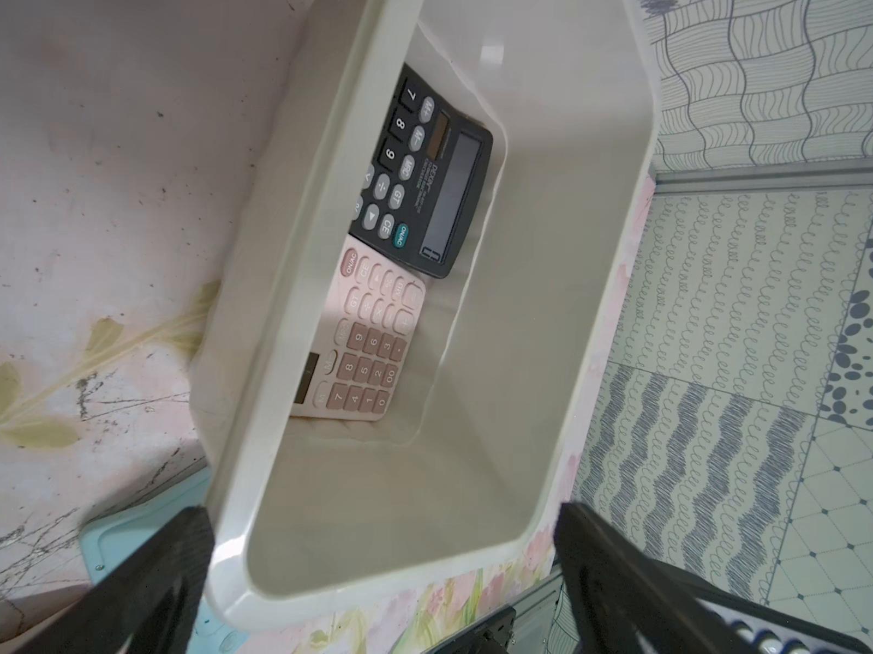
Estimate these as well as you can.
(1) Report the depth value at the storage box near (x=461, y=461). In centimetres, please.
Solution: 27.7 cm
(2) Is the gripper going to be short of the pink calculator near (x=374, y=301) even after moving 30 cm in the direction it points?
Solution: no
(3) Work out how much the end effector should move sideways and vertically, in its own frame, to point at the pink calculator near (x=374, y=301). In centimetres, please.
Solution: left 0.7 cm; down 2.3 cm
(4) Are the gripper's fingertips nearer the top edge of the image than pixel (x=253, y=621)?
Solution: yes
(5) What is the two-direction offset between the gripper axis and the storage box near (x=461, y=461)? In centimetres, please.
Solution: right 5.9 cm; down 12.7 cm
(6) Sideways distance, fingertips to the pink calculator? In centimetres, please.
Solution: left 0.7 cm
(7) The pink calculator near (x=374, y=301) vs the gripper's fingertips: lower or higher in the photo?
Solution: higher
